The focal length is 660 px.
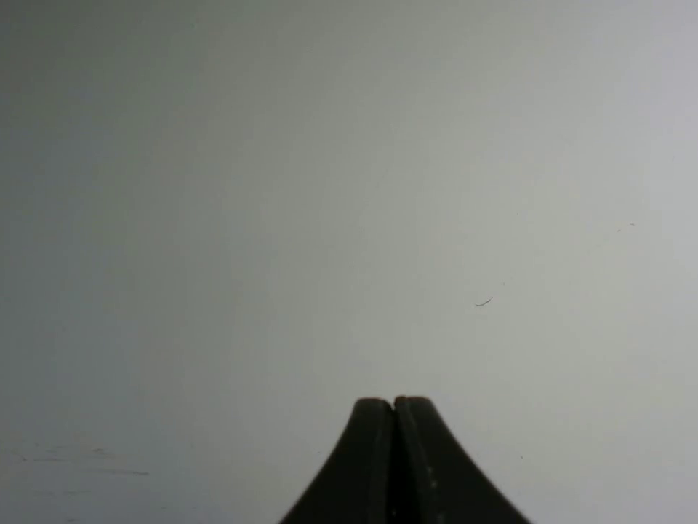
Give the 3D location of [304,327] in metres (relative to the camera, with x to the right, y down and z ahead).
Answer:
(-0.023, 0.033, 0.336)

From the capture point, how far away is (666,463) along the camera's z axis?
1.076 feet

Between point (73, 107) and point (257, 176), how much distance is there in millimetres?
98

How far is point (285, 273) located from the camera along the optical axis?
0.335m

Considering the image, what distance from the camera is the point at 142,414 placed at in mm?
342

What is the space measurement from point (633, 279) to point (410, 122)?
13.6 centimetres

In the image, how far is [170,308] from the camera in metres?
0.339

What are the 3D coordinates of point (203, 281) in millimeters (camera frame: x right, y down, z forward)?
(-74, 10, 337)

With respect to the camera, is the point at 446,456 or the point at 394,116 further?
the point at 394,116

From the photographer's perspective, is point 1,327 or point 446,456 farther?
point 1,327

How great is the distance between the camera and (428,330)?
0.332 m

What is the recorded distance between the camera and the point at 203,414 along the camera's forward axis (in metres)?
0.341

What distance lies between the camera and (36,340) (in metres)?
0.344

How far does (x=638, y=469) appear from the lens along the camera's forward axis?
329mm

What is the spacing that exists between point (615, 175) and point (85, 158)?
264mm

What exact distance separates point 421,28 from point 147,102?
140mm

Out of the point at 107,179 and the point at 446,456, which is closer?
the point at 446,456

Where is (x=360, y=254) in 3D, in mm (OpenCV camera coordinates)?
(6, -4, 332)

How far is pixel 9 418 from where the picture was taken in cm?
34.6

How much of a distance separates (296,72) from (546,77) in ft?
0.404

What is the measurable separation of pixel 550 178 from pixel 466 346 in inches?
3.68
